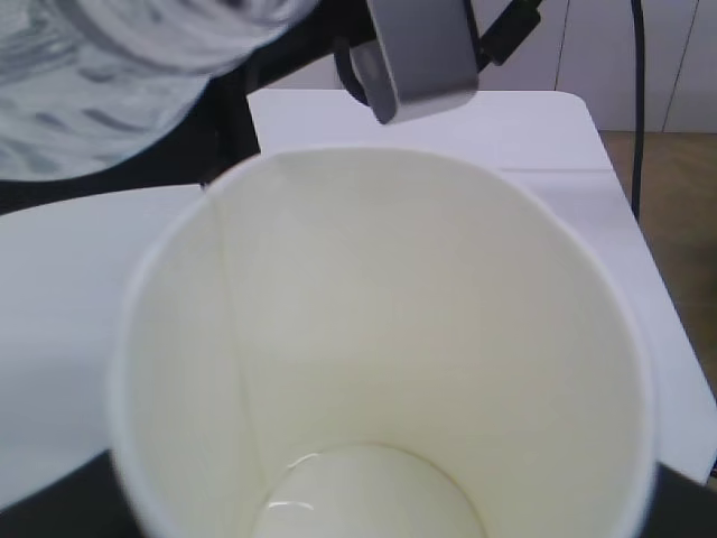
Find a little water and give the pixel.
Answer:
(364,493)

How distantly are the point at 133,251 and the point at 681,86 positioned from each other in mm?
2079

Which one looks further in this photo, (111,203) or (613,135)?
(613,135)

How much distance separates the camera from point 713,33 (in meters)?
1.789

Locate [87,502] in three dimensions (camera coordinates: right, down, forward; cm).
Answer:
(-3.3, 3.1, 6.8)

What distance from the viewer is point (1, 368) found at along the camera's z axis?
0.886 feet

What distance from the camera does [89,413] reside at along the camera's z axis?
24.6cm

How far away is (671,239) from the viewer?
1.561 meters

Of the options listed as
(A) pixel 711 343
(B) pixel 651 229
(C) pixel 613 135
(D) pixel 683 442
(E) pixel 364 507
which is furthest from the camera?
(C) pixel 613 135

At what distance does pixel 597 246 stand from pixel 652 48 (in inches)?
72.66

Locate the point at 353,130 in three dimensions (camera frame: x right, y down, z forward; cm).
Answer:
(-0.5, -10.4, 47.8)

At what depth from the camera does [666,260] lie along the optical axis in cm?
148.6

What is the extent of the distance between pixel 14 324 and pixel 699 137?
2304mm

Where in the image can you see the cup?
(381, 371)

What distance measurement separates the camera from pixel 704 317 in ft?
4.294

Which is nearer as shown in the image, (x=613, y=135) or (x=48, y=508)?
(x=48, y=508)

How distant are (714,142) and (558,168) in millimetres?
1987

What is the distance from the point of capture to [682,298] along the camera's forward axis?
53.74 inches

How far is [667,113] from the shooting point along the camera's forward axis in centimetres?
196.5
